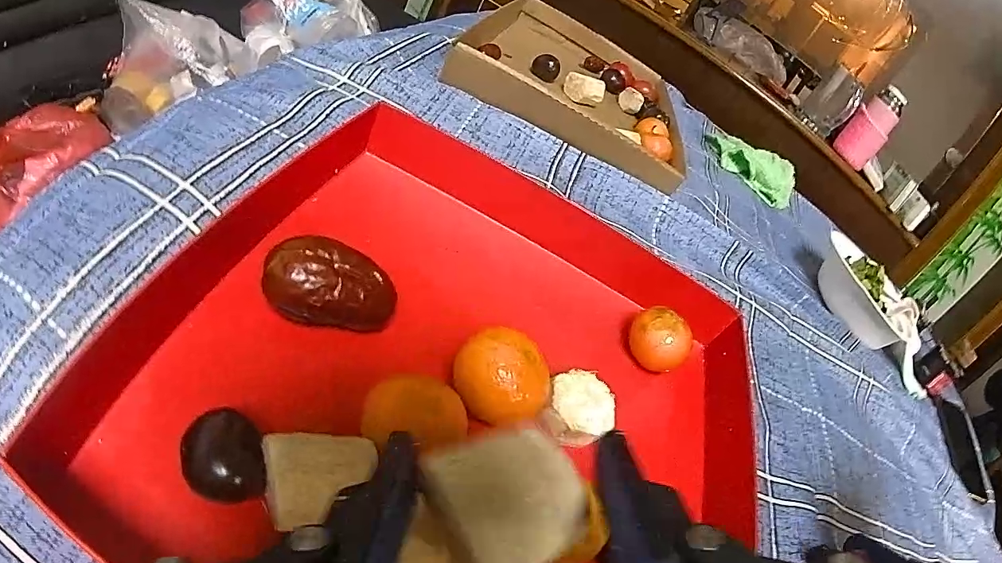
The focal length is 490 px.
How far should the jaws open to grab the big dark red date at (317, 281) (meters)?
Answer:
About 0.031 m.
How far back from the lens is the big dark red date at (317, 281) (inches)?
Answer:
Estimated at 6.3 in.
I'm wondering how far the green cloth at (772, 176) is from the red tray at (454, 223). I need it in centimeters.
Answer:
Around 50.5 cm, point to point.
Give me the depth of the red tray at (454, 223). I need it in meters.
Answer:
About 0.248 m from the camera.
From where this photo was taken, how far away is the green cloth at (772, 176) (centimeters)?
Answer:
Roughly 55.8 cm from the viewpoint.
